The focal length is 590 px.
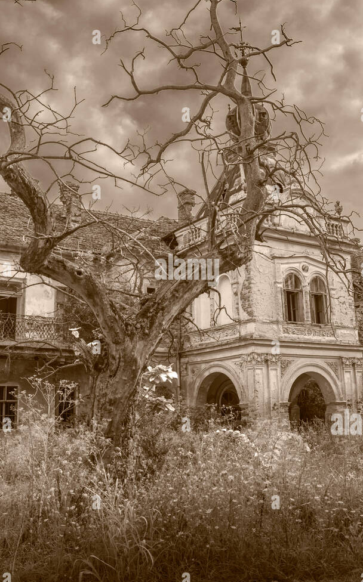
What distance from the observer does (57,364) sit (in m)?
18.8

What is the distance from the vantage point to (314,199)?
300 inches

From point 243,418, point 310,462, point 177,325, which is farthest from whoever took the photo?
point 177,325

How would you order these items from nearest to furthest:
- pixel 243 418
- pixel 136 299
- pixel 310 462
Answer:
1. pixel 310 462
2. pixel 136 299
3. pixel 243 418

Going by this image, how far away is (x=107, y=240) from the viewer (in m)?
22.1

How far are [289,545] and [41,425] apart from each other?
5667 mm

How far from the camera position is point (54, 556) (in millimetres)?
5290

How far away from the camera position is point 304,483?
285 inches

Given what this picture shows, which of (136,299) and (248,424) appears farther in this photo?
(248,424)

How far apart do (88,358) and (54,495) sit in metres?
1.93

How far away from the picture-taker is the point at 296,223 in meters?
21.7

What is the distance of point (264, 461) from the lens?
8.14 m

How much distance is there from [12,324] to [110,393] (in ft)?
39.8

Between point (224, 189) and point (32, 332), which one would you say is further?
point (32, 332)

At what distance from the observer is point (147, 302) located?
783 centimetres

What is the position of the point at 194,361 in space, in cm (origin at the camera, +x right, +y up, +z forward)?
(47, -255, 2139)

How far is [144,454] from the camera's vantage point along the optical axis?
304 inches

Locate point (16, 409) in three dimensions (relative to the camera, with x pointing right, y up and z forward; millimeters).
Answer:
(-4980, -3595, 17769)

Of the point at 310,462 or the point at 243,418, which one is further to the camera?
the point at 243,418

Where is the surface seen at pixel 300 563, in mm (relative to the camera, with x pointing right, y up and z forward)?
(1131, -2593, 5548)

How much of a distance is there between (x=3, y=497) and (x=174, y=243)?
1715 cm

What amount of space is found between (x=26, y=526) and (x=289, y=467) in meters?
3.89

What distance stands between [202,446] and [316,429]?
11.2 meters
